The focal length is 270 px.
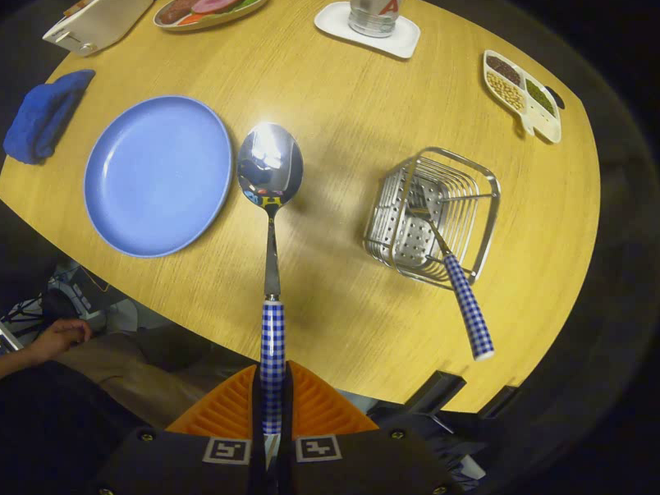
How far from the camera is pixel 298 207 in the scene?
267 mm

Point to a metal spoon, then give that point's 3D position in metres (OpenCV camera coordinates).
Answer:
(270, 200), at (-0.035, -0.033, 0.158)

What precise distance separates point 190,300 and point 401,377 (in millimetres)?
275

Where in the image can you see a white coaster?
[401, 45]

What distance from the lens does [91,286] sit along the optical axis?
2.096ft

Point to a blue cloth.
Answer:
(45, 116)

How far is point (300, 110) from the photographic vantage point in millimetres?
260

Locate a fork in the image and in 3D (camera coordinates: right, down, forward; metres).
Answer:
(455, 279), at (0.087, 0.023, 0.171)

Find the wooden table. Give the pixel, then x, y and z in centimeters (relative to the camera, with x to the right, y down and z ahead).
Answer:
[349,119], at (2.8, -15.9, 26.3)

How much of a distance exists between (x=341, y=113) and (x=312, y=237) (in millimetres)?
160

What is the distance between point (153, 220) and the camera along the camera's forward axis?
25.1 centimetres

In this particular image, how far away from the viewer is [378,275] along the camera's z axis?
0.905 feet

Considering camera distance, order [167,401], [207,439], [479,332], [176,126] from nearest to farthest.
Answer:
[207,439] < [479,332] < [167,401] < [176,126]

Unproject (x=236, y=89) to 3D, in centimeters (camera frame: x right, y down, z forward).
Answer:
(-9.8, -21.9, 25.3)

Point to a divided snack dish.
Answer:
[522,94]

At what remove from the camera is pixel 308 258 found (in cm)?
27.1

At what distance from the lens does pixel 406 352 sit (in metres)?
0.284

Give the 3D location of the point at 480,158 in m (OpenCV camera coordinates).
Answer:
(0.186, -0.122, 0.270)

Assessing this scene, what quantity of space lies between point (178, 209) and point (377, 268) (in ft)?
0.728

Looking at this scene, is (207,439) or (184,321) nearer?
(207,439)

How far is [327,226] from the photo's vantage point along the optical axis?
0.886 ft

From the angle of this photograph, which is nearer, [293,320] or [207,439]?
[207,439]

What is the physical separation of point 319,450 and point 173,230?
0.269m
